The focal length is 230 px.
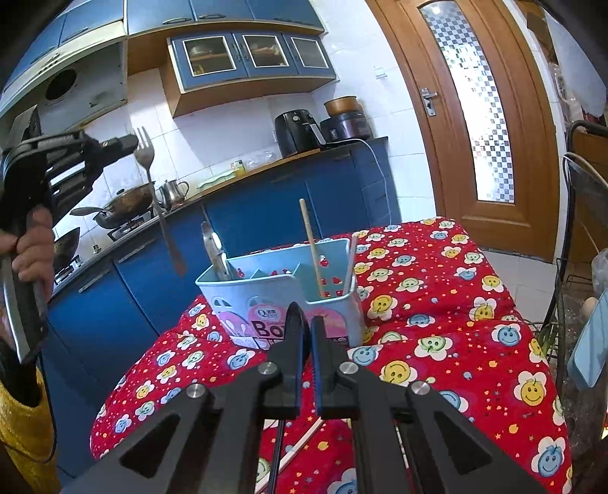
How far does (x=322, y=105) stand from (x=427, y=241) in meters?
1.648

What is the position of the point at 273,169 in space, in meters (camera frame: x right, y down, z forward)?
(-0.129, -0.390, 0.903)

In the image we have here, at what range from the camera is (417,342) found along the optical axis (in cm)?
21.2

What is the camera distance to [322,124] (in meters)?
1.346

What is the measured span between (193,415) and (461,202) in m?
1.572

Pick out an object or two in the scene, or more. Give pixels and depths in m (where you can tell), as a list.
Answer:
- metal fork (152, 190)
- metal utensil (212, 247): 0.309 m
- air fryer (296, 129): 1.144 m
- red smiley-print cloth (437, 323): 0.239 m
- wire rack (569, 266)
- light-blue utensil holder (281, 288): 0.227 m

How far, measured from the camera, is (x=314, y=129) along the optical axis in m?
1.137

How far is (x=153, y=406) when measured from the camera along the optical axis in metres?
0.229

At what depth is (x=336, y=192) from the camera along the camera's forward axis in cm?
115.1

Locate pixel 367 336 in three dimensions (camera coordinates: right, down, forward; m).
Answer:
(0.080, 0.093, 0.279)

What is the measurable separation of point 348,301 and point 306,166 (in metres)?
0.917

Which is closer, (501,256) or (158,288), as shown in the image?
(158,288)

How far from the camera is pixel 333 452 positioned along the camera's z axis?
14.4 centimetres

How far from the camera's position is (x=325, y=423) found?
171 mm

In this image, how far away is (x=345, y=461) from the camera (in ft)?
0.434

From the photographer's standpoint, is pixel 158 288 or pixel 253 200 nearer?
pixel 158 288

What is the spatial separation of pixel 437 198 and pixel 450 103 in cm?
63.1

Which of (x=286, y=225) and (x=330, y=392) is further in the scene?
(x=286, y=225)
